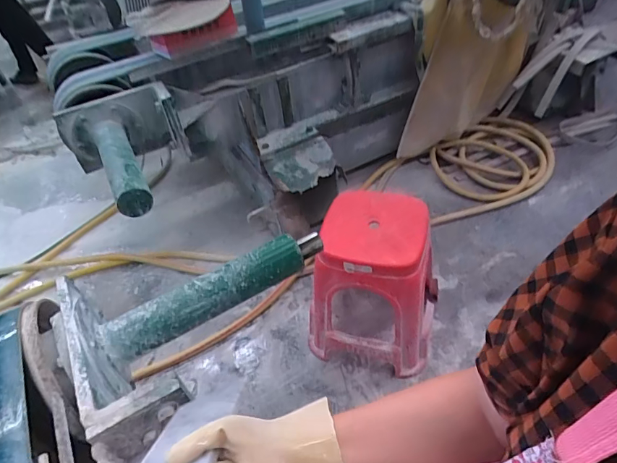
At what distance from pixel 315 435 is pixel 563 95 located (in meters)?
2.32

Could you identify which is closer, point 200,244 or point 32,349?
point 32,349

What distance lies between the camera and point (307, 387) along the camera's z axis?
52.93 inches

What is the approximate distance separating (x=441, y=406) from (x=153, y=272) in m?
1.52

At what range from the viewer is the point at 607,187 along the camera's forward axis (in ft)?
6.24

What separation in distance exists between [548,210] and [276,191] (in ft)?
4.02

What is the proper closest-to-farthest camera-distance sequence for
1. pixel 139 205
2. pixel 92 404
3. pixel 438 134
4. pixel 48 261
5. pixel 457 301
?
pixel 92 404 → pixel 139 205 → pixel 457 301 → pixel 48 261 → pixel 438 134

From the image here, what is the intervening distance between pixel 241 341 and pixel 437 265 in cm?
81.1

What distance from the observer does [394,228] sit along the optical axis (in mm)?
1132

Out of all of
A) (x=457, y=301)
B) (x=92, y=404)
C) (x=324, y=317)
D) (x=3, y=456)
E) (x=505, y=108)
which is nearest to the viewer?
(x=3, y=456)

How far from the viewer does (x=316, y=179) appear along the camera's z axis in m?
1.50

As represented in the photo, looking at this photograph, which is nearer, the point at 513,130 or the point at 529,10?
the point at 529,10

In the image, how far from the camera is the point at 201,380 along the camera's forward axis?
4.425 ft

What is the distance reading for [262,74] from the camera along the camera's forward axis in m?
1.46

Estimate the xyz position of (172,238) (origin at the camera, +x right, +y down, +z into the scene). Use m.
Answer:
(-0.603, 0.030, 1.812)

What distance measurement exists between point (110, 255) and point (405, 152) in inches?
55.57

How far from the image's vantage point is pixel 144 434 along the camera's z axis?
0.60 m

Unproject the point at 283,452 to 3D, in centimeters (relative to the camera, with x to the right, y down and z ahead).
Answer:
(-2.2, 19.3, 35.7)

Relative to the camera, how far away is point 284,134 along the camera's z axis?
5.147 feet

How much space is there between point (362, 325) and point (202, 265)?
69.1 cm

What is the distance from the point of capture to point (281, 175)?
1475 mm

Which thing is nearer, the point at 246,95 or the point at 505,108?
the point at 246,95

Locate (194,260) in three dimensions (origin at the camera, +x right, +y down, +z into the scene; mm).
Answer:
(-471, 118, 1684)
